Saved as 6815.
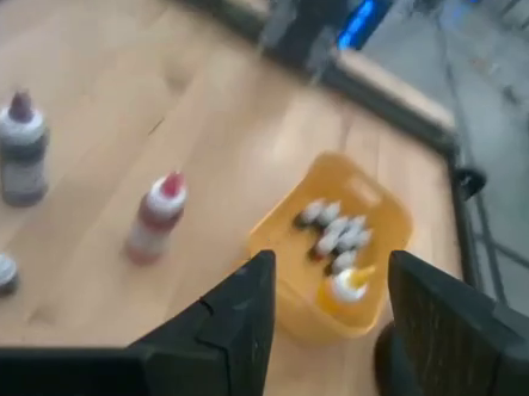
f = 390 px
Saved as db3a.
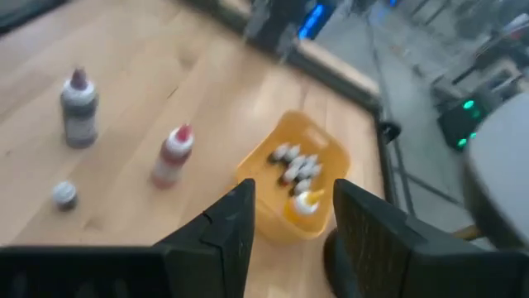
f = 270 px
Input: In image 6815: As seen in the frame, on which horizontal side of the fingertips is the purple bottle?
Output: left
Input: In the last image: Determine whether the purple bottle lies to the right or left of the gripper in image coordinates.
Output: left
